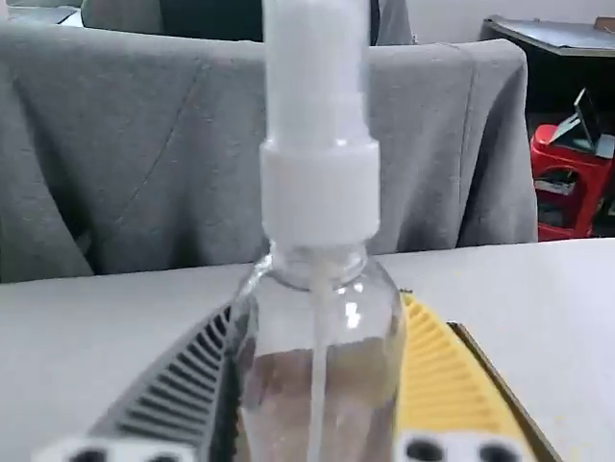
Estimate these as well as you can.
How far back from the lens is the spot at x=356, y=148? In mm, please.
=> 82 mm
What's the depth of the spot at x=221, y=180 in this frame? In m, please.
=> 0.349 m
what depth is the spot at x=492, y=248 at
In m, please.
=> 0.460 m
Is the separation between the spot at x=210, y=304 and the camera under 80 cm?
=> Yes
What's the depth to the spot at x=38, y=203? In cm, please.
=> 35.2 cm
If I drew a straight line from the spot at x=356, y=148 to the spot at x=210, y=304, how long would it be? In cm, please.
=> 31.9 cm
